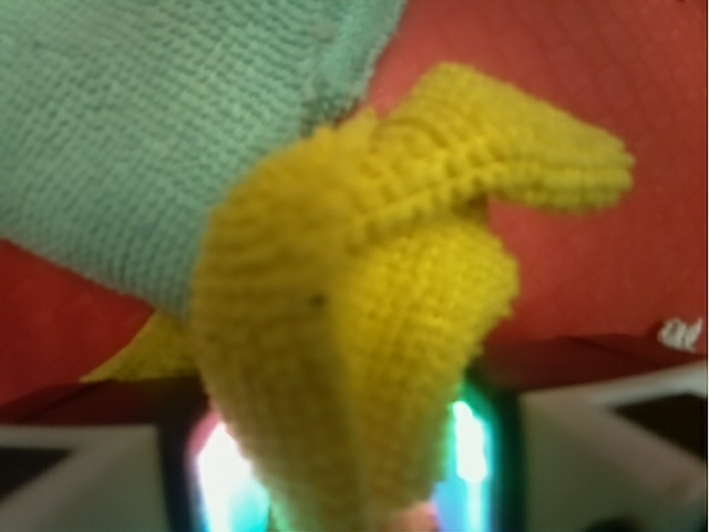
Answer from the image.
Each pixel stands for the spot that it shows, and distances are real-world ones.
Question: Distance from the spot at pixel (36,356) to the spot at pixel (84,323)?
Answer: 1.6 cm

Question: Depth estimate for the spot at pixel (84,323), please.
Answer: 8.3 cm

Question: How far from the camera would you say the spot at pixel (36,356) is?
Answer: 8.2 cm

